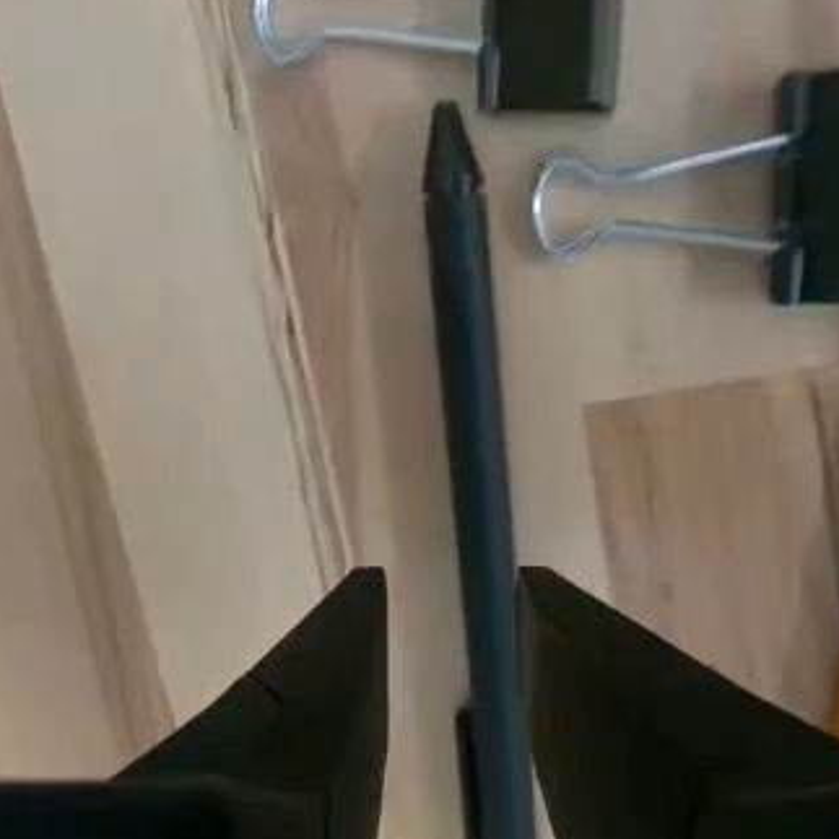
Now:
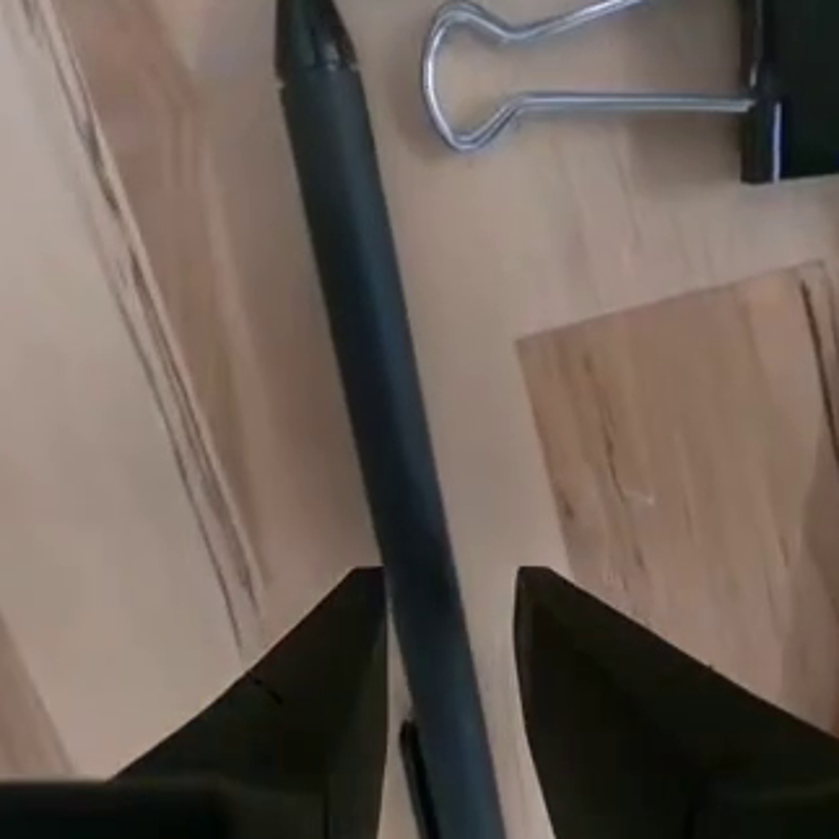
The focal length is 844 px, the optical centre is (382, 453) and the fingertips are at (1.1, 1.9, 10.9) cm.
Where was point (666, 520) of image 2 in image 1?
[690, 557]
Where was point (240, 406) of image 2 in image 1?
[357, 432]
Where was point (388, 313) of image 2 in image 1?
[485, 374]
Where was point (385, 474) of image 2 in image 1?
[469, 496]
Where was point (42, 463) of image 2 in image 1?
[190, 463]
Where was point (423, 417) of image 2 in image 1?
[505, 456]
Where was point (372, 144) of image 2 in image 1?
[487, 246]
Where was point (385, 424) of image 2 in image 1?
[476, 458]
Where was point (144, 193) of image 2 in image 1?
[304, 264]
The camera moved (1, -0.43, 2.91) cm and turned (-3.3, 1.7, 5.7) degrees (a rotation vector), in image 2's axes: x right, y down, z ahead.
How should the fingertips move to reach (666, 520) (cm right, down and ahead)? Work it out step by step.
Match in image 1: (690, 557)
Lens distortion: small
Without the rotation = (690, 557) rotated by (3.3, -1.7, -5.7) degrees = (667, 478)
Shift in y = 478 − 520 = -42 px
Pixels from centre = 478 − 453 = 25 px
Depth = (focal length × move down − pixels from centre × move ahead) / shift = (844 × (-0.43) − 25 × 2.91) / (-42) = (-362.92 − 72.75) / (-42) = -435.67 / (-42) = 10.4 cm
Right of the camera = (x − centre x) × depth / focal length = (666 − 382) × 10.4 / 844 = 3.5 cm
Down from the camera = (y − centre y) × depth / focal length = (520 − 453) × 10.4 / 844 = 0.8 cm
From the fingertips = (right, down, depth) − fingertips = (3.5, 0.8, 10.4) − (1.1, 1.9, 10.9) = (2.4, -1.1, -0.5) cm
Between the fingers? maybe
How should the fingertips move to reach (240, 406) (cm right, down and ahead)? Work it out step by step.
Match in image 1: (357, 432)
Lens distortion: small
Without the rotation = (357, 432) rotated by (3.3, -1.7, -5.7) degrees = (327, 387)
Shift in x = 327 − 240 = 87 px
Pixels from centre = 327 − 382 = -55 px
Depth = (focal length × move right − pixels from centre × move ahead) / shift = (844 × 1 − (-55) × 2.91) / 87 = (844 − (-160.05)) / 87 = 1004.05 / 87 = 11.5 cm
Right of the camera = (x − centre x) × depth / focal length = (240 − 382) × 11.5 / 844 = -1.9 cm
Down from the camera = (y − centre y) × depth / focal length = (406 − 453) × 11.5 / 844 = -0.6 cm
From the fingertips = (right, down, depth) − fingertips = (-1.9, -0.6, 11.5) − (1.1, 1.9, 10.9) = (-3.0, -2.5, 0.6) cm
Between the fingers? no
